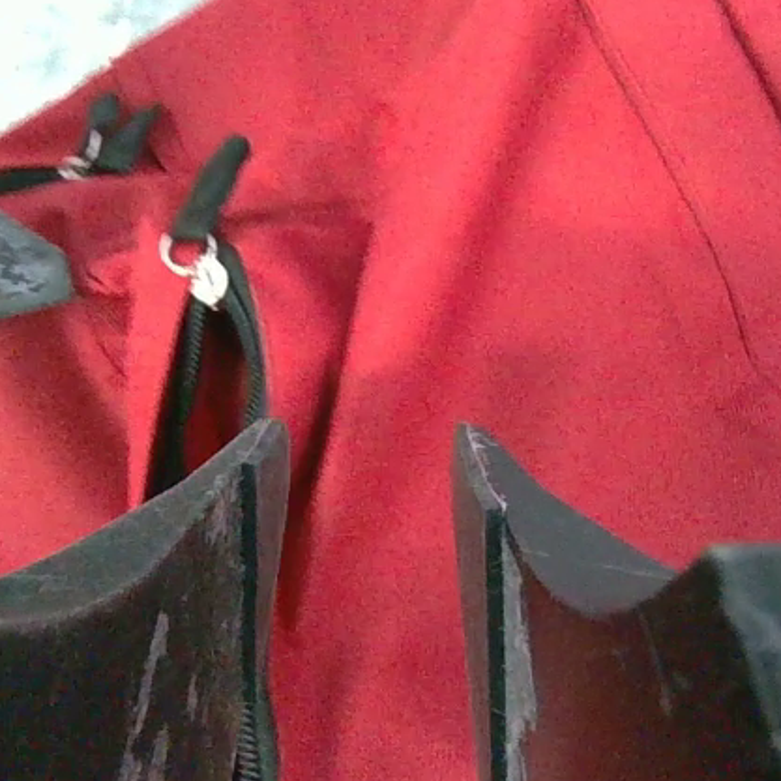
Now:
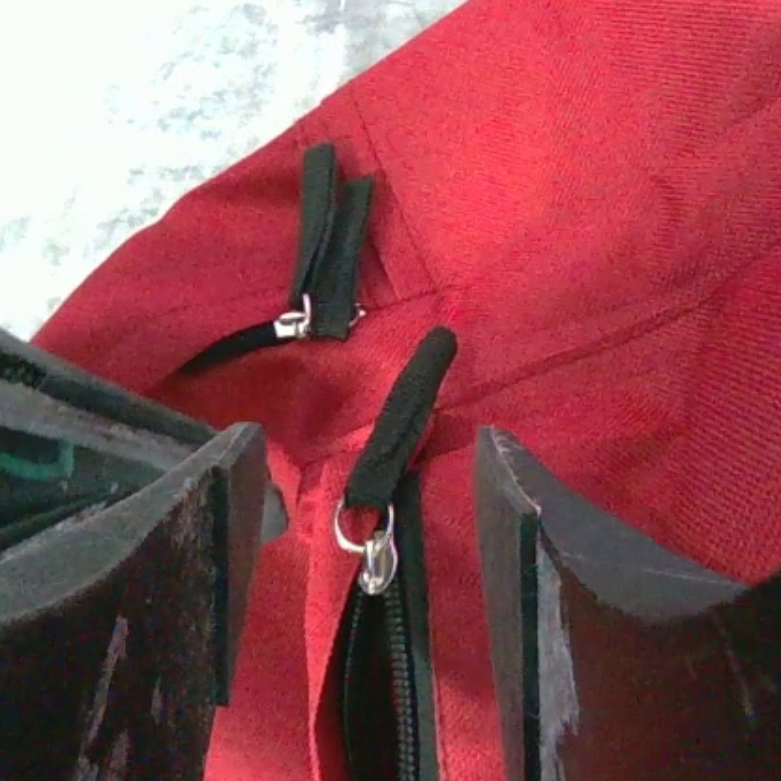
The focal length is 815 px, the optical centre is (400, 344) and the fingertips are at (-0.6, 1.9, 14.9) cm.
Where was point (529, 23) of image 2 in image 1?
out of view
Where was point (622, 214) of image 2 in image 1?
[355, 118]
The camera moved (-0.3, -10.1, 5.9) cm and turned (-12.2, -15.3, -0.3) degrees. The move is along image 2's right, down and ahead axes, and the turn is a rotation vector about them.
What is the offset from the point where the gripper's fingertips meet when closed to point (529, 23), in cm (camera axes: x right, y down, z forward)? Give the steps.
Same point in image 1: out of view, so can't triangulate
Estimated depth ≈ 20.2 cm
Right of the camera = (x - centre x) · depth / focal length = (529 - 400) · 20.2 / 815 = 3.2 cm
Down from the camera = (y - centre y) · depth / focal length = (23 - 344) · 20.2 / 815 = -8.0 cm
Offset = (right, down, depth) - fingertips = (3.2, -8.0, 20.2) - (-0.6, 1.9, 14.9) = (3.8, -9.9, 5.3) cm
Would the fingertips close on that exact spot? no
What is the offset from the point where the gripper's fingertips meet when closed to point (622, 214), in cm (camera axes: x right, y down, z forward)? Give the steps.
Same point in image 1: (355, 118)
Lens distortion: small
Without the rotation = (355, 118) rotated by (12.2, 15.3, 0.3) degrees = (584, -92)
Shift in y = -92 - 214 = -306 px
Pixels from centre = -92 - 344 = -436 px
Depth = (focal length · move down - pixels from centre · move ahead) / shift = (815 · (-10.1) - (-436) · 5.9) / (-306) = (-8231.5 - (-2572.4)) / (-306) = -5659.1 / (-306) = 18.5 cm
Right of the camera = (x - centre x) · depth / focal length = (622 - 400) · 18.5 / 815 = 5.0 cm
Down from the camera = (y - centre y) · depth / focal length = (214 - 344) · 18.5 / 815 = -3.0 cm
Offset = (right, down, depth) - fingertips = (5.0, -3.0, 18.5) - (-0.6, 1.9, 14.9) = (5.6, -4.9, 3.6) cm
Would the fingertips close on that exact spot? no
